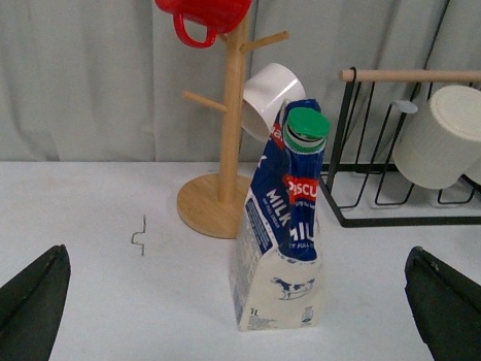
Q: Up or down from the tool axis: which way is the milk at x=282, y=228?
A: down
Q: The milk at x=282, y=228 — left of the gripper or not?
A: no
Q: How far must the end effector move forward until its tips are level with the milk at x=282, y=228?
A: around 6.6 inches
